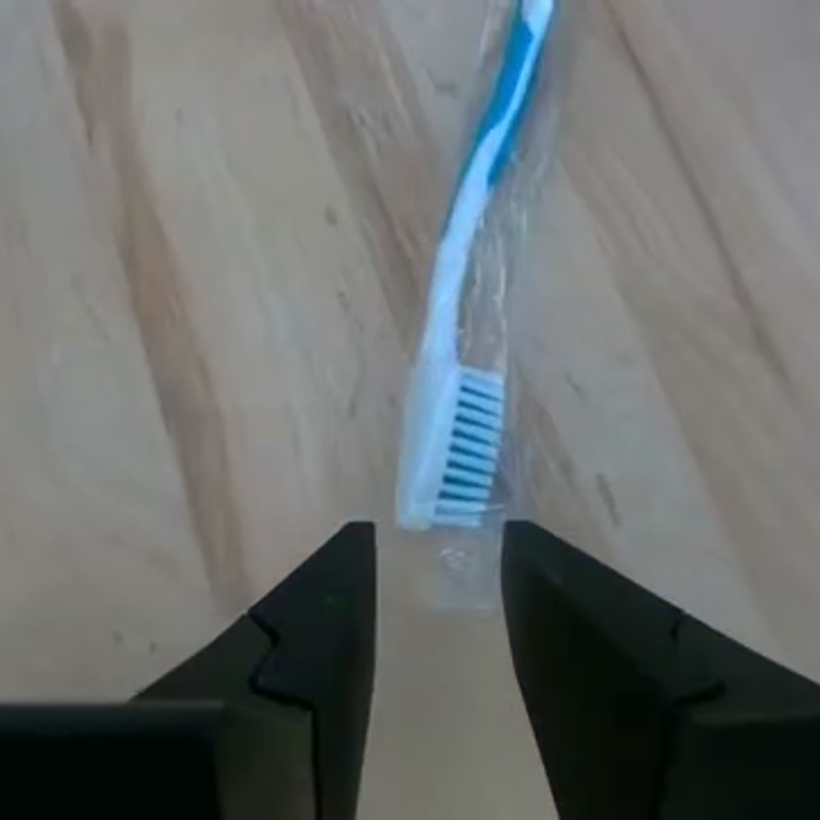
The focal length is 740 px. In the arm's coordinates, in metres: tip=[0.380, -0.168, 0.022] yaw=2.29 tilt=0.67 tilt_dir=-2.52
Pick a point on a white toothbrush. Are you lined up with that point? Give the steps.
White toothbrush: pixel (456, 395)
Where the gripper would land, going straight down: (415, 564)
Error right in the picture ≈ 0.007 m
Error up in the picture ≈ 0.028 m
Picture right, in the arm's axes = (cos(yaw), sin(yaw)) = (cos(2.29), sin(2.29)) = (-0.659, 0.752)
Picture up, in the arm's axes = (-sin(yaw), cos(yaw)) = (-0.752, -0.659)
Move = error right * picture right + error up * picture up = 0.007 * (-0.659, 0.752) + 0.028 * (-0.752, -0.659) = (-0.026, -0.013) m
New position = tip + move = (0.380, -0.168) + (-0.026, -0.013) = (0.354, -0.181) m
Distance to move = sqrt((-0.026)^2 + (-0.013)^2) = 0.029 m
Lined up (within 0.02 m)? 0.029 >= 0.02, so no
